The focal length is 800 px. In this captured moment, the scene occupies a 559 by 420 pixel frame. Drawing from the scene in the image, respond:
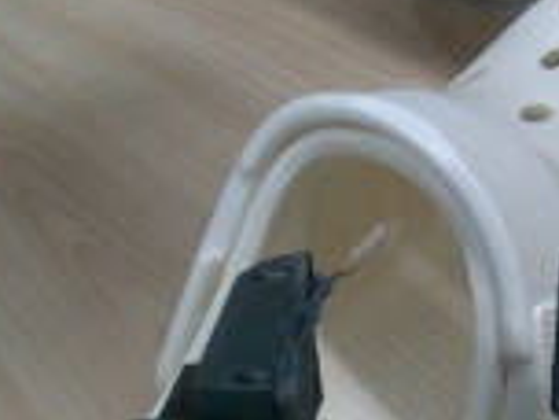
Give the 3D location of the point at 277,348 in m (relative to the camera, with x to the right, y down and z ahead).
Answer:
(0.000, 0.014, 0.080)

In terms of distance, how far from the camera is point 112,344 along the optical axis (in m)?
0.274

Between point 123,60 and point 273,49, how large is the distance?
0.074 meters

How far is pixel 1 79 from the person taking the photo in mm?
400

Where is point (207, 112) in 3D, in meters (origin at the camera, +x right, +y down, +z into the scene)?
(-0.028, -0.039, 0.333)

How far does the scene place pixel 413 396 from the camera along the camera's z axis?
21.8 centimetres

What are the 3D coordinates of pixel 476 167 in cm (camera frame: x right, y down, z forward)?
(3.0, -0.6, 11.9)

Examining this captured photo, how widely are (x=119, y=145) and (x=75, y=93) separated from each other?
48mm

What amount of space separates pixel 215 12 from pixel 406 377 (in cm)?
21.4

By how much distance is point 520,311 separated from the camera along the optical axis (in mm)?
106

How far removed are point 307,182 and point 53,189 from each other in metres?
0.192

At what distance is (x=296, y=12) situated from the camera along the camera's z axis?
35.3cm

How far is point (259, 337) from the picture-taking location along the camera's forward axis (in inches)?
3.27

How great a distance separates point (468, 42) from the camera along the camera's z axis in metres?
0.305

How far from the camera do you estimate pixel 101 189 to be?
32.5cm

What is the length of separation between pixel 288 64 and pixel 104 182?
8.7cm

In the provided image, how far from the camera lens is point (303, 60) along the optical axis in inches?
13.07
